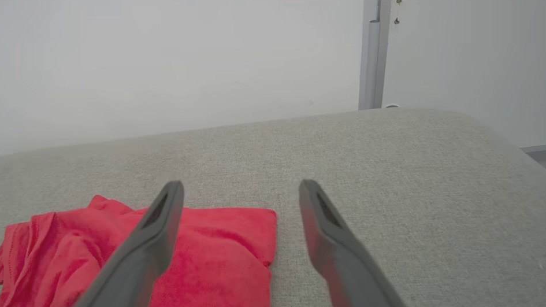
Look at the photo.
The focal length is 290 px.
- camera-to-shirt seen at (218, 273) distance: 18.4 cm
